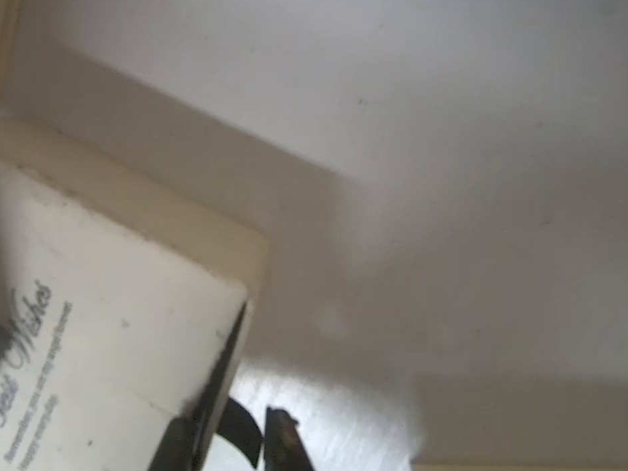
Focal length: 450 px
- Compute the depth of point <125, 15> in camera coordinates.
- around 10.1 centimetres
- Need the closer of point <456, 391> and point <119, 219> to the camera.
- point <119, 219>
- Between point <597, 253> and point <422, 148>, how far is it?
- around 4.6 centimetres
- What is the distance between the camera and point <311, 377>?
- around 12.8 centimetres
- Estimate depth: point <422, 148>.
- around 11.4 centimetres
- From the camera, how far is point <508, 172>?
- around 11.6 centimetres
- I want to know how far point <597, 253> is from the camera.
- around 12.2 centimetres
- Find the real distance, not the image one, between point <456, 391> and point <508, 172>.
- around 5.3 centimetres
